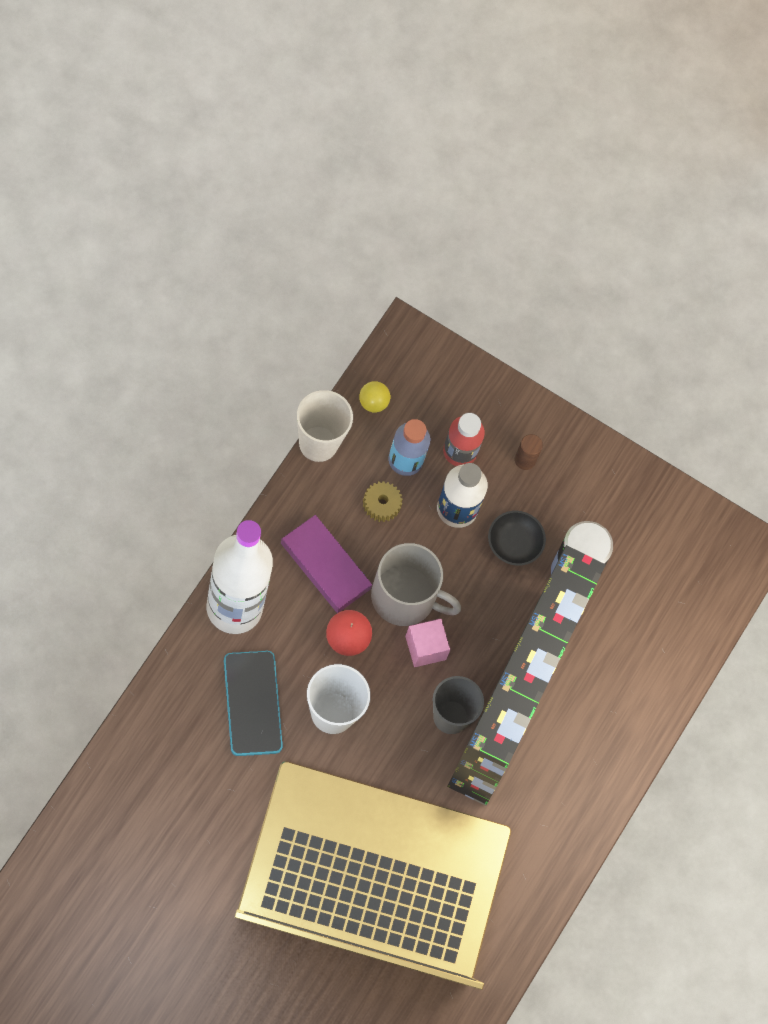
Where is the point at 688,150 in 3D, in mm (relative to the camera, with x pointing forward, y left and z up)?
(5074, -514, 610)

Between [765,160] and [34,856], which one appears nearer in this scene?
[34,856]

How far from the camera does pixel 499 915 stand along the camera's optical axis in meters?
3.94

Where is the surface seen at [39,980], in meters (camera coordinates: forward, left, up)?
(3.849, 0.441, -0.600)

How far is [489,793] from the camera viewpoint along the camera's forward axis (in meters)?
3.94

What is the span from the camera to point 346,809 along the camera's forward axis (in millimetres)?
3958

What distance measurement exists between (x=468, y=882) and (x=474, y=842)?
0.180 ft

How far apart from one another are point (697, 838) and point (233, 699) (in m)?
0.99

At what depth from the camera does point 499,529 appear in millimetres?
4122

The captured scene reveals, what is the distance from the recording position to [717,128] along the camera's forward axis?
5.09m

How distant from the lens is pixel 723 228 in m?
5.03

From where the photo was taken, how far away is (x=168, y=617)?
469.2cm

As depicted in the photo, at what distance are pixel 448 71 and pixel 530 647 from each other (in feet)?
5.01

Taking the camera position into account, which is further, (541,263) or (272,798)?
(541,263)

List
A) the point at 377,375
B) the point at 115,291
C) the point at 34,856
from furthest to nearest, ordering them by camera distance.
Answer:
1. the point at 115,291
2. the point at 377,375
3. the point at 34,856

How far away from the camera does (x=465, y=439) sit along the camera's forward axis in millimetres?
4080

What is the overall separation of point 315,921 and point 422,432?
0.67 metres
